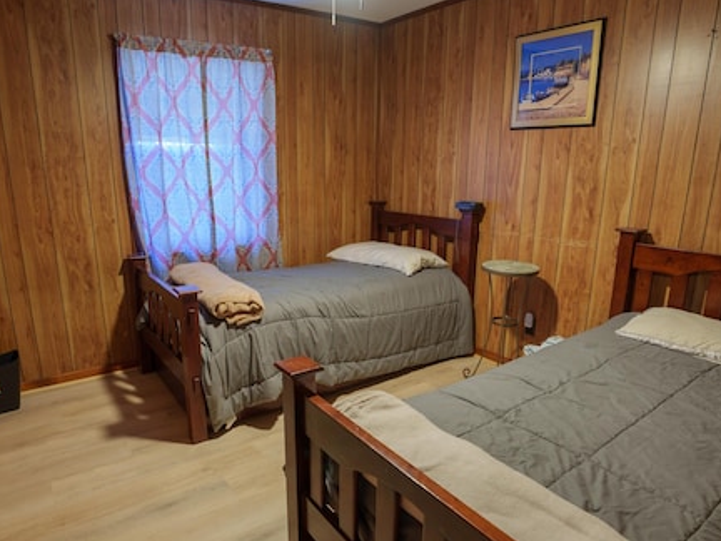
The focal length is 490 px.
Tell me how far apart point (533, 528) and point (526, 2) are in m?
3.01

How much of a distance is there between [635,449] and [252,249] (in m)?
2.78

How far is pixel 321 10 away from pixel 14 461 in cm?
344

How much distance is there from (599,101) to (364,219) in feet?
6.53

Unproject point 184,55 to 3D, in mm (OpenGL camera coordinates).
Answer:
(-1146, 1383, -3124)

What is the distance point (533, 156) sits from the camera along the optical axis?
311cm

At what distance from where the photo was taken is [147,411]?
2698 mm

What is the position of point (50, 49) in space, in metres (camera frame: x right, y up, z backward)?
(-1.79, 1.27, -2.74)

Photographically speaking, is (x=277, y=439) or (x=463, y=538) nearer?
(x=463, y=538)

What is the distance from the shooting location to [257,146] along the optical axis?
3491 mm

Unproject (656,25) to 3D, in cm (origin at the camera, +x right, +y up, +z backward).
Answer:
(145, 120, -253)

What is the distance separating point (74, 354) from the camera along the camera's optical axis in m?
3.06

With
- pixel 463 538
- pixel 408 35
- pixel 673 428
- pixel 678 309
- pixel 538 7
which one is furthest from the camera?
pixel 408 35

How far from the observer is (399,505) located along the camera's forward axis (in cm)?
114

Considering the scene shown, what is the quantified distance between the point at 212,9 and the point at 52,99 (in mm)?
1181

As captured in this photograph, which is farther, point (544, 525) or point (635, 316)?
point (635, 316)

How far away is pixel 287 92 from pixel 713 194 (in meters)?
2.69

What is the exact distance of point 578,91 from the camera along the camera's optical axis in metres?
2.85

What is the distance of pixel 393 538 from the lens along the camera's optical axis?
1.17 m

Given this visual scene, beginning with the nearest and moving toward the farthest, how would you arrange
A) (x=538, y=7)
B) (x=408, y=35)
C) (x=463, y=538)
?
(x=463, y=538) < (x=538, y=7) < (x=408, y=35)

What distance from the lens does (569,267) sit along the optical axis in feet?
9.91

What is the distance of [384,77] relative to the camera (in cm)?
404

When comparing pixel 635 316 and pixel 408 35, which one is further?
pixel 408 35
